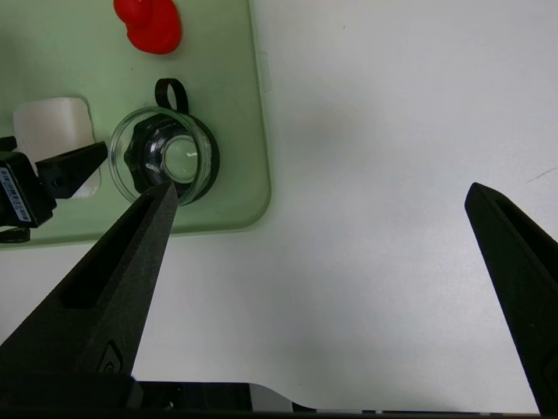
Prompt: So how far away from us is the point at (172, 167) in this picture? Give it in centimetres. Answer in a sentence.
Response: The z-distance from the camera to the point at (172, 167) is 33.1 cm.

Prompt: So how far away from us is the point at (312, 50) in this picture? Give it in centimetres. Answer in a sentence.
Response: The z-distance from the camera to the point at (312, 50) is 29.5 cm.

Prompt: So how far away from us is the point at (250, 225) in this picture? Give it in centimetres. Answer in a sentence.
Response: The z-distance from the camera to the point at (250, 225) is 32.2 cm.

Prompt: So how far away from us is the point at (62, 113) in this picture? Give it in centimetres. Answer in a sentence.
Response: The z-distance from the camera to the point at (62, 113) is 31.8 cm.

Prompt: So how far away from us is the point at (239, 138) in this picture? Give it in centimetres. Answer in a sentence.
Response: The z-distance from the camera to the point at (239, 138) is 31.5 cm.

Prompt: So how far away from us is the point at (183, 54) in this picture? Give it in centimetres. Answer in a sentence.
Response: The z-distance from the camera to the point at (183, 54) is 31.7 cm.

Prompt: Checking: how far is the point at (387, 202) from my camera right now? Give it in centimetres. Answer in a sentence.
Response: The camera's distance to the point at (387, 202) comes out to 29.5 cm.

